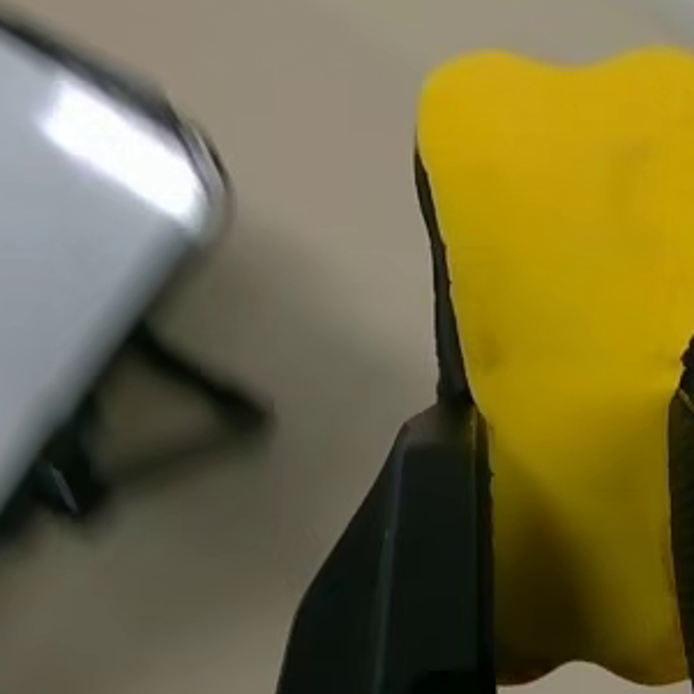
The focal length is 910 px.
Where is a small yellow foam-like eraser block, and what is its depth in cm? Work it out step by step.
Position in the image: (575, 176)
Edges: (576, 68), (576, 658)
Size in pixels = 658 - 68 = 590 px
Actual size: about 6.4 cm
Depth = focal length * actual size / size in pixels = 910 * 6.4 / 590 = 9.9 cm
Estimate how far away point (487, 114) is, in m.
0.101
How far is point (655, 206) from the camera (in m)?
0.099
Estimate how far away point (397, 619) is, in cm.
6.4
